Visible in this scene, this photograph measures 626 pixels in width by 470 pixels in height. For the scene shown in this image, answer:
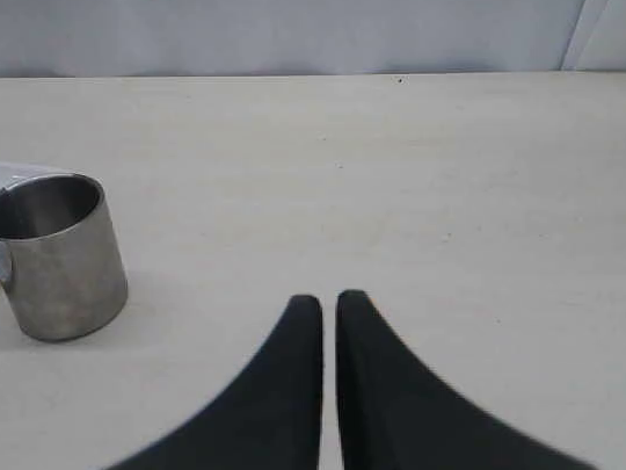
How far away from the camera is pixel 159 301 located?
0.38 m

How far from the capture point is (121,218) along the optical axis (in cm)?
45.4

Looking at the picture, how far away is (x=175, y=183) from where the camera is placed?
1.619 feet

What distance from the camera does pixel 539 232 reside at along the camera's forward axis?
0.44 meters

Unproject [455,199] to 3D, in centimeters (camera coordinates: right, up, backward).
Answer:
(11.8, 3.0, -47.7)

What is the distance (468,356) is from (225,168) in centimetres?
27.4

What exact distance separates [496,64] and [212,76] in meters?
0.34

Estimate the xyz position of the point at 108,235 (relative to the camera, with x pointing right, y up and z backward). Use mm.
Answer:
(-124, 0, -346)

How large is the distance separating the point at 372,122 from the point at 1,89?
1.399ft

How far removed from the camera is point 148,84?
26.16 inches

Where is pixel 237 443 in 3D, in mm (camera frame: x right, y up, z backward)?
(-9, -24, -67)

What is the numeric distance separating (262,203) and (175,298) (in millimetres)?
121

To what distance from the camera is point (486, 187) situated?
49.2cm

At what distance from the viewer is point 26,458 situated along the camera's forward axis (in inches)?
11.57

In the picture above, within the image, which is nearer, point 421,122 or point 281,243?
point 281,243

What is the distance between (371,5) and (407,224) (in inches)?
12.23

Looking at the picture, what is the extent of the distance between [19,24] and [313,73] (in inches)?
13.61

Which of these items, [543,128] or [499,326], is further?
[543,128]

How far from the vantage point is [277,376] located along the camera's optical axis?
87 millimetres

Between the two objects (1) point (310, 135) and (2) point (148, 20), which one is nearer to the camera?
(1) point (310, 135)

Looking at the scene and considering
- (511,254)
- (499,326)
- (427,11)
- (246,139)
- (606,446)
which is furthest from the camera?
(427,11)

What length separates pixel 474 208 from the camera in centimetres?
46.7

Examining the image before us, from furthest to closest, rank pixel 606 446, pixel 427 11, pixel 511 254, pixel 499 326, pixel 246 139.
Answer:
pixel 427 11, pixel 246 139, pixel 511 254, pixel 499 326, pixel 606 446
